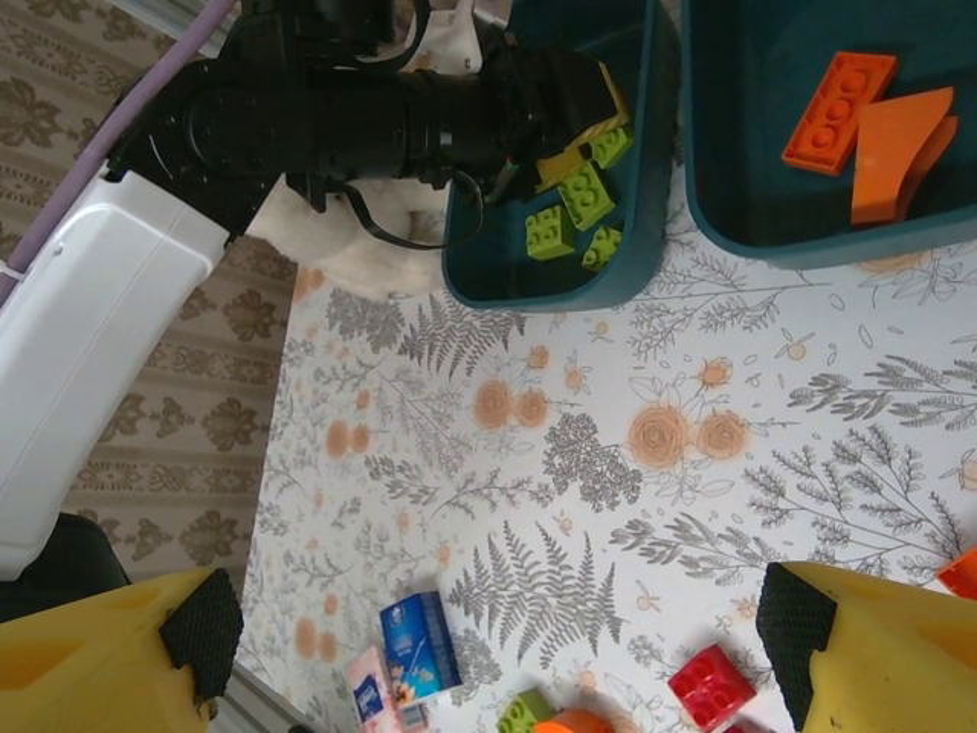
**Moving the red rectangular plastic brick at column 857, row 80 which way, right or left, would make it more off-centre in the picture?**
right

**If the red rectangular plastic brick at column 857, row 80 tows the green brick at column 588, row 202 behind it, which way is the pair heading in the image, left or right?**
right

